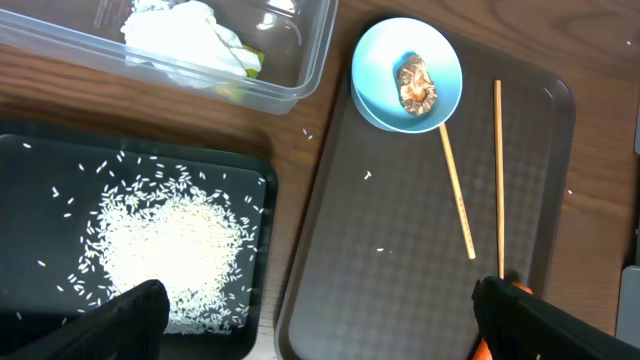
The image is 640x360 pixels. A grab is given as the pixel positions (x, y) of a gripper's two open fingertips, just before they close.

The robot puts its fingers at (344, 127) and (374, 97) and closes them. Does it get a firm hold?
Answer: Yes

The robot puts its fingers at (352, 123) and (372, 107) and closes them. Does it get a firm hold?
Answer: Yes

